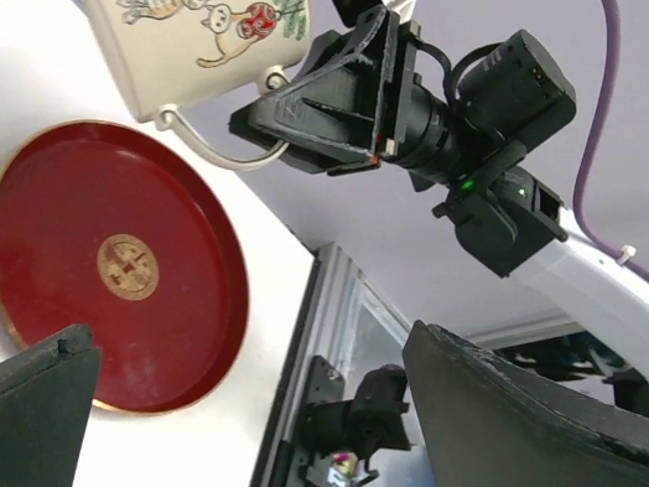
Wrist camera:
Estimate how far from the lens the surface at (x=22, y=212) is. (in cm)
Seen from the camera, the surface at (x=22, y=212) lies at a depth of 44.7 centimeters.

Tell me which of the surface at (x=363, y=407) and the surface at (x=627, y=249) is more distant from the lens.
When the surface at (x=363, y=407) and the surface at (x=627, y=249) are compared by camera distance, the farther is the surface at (x=363, y=407).

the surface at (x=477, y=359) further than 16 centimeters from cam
No

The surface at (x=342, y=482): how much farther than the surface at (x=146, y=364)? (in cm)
Relative to the surface at (x=146, y=364), the surface at (x=342, y=482) is further back by 16.9 centimeters.

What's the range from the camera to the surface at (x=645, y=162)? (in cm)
The range from the camera to the surface at (x=645, y=162) is 66.2 centimeters.

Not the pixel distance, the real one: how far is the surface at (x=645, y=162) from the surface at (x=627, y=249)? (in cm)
Straight-line distance, the surface at (x=645, y=162) to the surface at (x=627, y=249): 28.0 centimeters.

